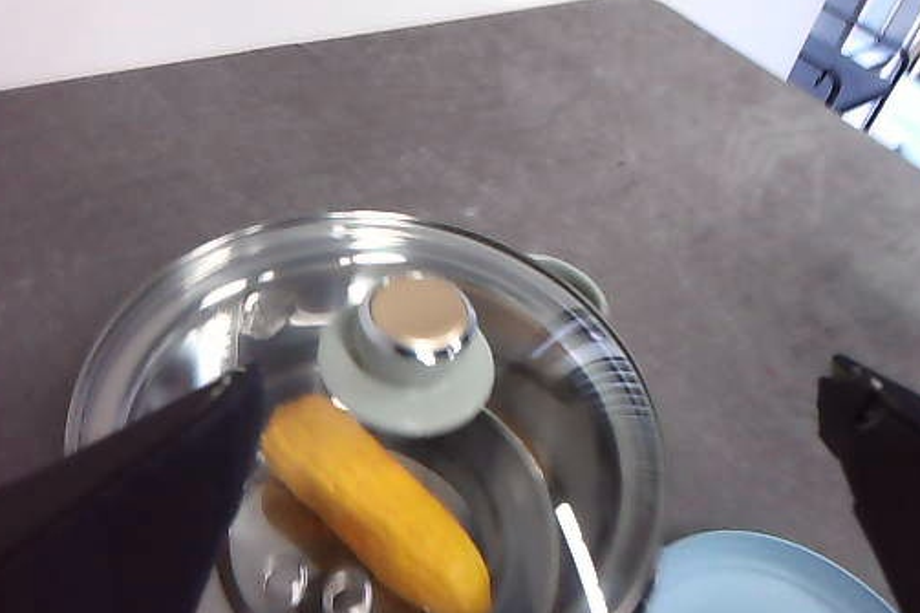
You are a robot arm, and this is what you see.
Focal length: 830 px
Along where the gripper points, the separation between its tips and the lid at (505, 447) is 271 millimetres.
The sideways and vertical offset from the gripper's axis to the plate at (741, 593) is 113 millimetres right and 299 millimetres down.
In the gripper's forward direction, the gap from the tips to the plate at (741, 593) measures 259 millimetres.
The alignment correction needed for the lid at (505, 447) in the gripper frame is 22 millimetres left and 208 millimetres down.
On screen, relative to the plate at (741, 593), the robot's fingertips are higher.
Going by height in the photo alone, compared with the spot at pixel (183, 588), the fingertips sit higher.
